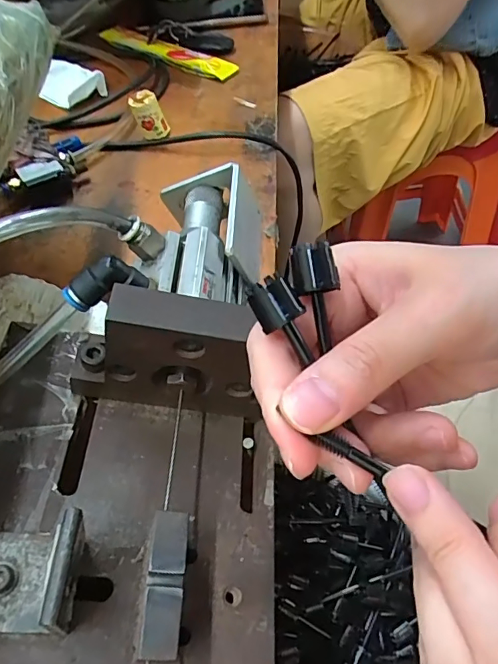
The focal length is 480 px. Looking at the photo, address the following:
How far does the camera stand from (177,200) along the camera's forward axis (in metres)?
0.31

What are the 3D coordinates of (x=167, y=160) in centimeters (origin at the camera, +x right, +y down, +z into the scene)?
(-7.6, -15.8, 44.1)

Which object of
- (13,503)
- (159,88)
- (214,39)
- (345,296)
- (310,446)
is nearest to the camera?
(310,446)

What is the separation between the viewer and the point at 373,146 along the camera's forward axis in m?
0.68

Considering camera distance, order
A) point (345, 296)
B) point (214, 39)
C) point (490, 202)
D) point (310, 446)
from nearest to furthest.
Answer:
1. point (310, 446)
2. point (345, 296)
3. point (214, 39)
4. point (490, 202)

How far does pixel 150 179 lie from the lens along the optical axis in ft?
1.39

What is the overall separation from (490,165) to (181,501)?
0.96 metres

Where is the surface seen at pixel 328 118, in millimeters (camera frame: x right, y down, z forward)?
(105, -282, 630)

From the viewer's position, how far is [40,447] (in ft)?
0.73

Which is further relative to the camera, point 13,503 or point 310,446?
point 13,503

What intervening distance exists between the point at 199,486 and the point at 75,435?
6.5 centimetres

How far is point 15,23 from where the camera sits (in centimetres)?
28.2

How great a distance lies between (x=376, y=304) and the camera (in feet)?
0.54

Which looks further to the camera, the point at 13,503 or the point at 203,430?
the point at 203,430

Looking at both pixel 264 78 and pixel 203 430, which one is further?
pixel 264 78

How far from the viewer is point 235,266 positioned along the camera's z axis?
0.819 ft

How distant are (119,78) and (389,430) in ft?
1.76

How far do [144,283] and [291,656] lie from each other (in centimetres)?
27.7

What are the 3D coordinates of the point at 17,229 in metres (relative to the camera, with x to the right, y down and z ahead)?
(-0.101, -0.045, 0.209)

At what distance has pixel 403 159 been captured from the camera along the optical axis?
0.71m

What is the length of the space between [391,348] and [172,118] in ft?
1.39

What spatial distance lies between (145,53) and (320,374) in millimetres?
557

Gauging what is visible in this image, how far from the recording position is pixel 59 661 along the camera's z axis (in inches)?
7.14
